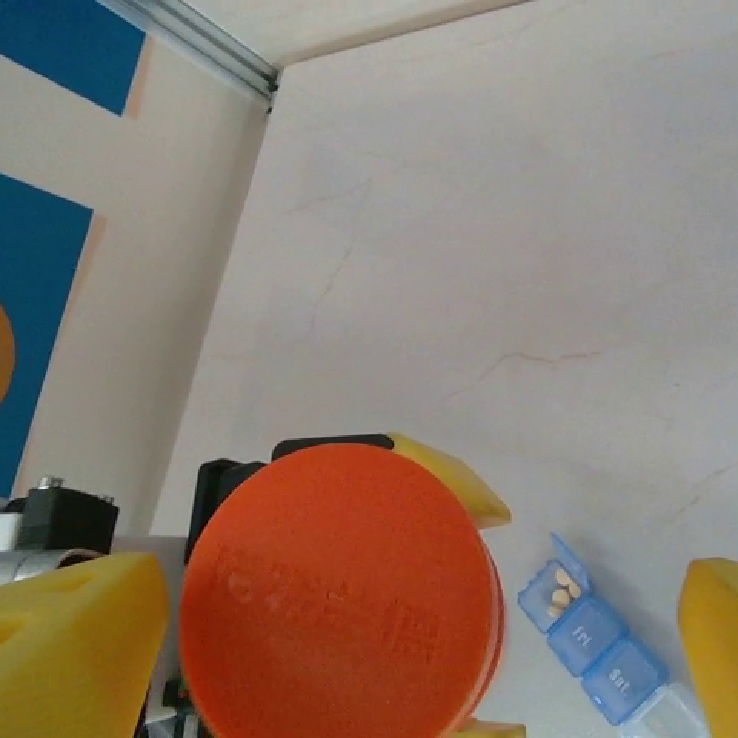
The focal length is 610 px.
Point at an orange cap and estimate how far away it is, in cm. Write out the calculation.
Position in the image: (343, 614)
Endpoints: (183, 591), (500, 591)
Size in the image = 500 − 183 = 317 px
Physical size ≈ 4.9 cm
Distance from the camera = focal length × physical size / size in the image = 610 × 4.9 / 317 = 9.4 cm
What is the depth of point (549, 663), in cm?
36.8
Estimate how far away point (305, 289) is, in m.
0.600
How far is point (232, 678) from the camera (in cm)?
8.7
